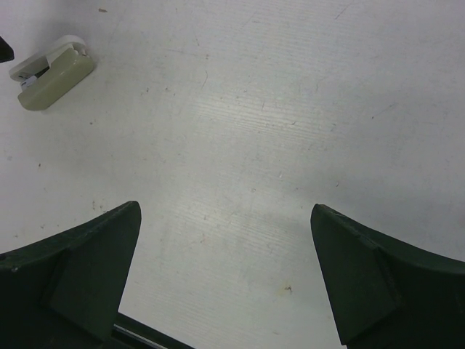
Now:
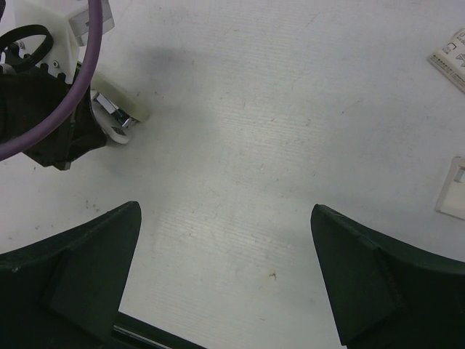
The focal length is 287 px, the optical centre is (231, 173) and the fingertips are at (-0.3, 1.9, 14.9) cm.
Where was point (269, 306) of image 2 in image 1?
[283, 320]
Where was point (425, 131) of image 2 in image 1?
out of view
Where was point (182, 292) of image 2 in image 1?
[192, 301]
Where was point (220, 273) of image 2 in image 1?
[232, 284]
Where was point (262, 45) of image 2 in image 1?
[285, 39]
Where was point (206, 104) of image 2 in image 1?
[221, 103]
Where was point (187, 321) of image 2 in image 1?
[197, 330]
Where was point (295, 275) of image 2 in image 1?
[312, 290]
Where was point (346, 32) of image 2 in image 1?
[381, 26]
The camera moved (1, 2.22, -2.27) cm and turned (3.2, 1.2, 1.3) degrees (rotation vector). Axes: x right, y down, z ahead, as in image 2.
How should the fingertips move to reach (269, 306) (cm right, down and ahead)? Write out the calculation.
In image 1: (283, 320)
Lens distortion: small
With the camera's turn undone = (283, 320) rotated by (-3.2, -1.2, -1.3) degrees = (282, 339)
Disparity in y = 339 - 306 = 33 px
Pixels from centre = 339 - 173 = 166 px
Depth = (focal length * move down - pixels from centre * move ahead) / disparity = (287 * 2.22 - 166 * (-2.27)) / 33 = (637.14 - (-376.82)) / 33 = 1013.96 / 33 = 30.7 cm
Right of the camera = (x - centre x) * depth / focal length = (269 - 231) * 30.7 / 287 = 4.1 cm
Down from the camera = (y - centre y) * depth / focal length = (306 - 173) * 30.7 / 287 = 14.2 cm
Offset = (right, down, depth) - fingertips = (4.1, 14.2, 30.7) - (-0.3, 1.9, 14.9) = (4.4, 12.3, 15.8) cm
Between the fingers? no
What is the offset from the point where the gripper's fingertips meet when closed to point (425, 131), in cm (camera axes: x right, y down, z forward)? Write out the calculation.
In image 1: out of view, so can't triangulate
Depth by eye: about 26.8 cm
Right of the camera: about 18.4 cm
Down from the camera: about -4.0 cm
Offset = (right, down, depth) - fingertips = (18.4, -4.0, 26.8) - (-0.3, 1.9, 14.9) = (18.7, -5.9, 11.9) cm
Between the fingers? no
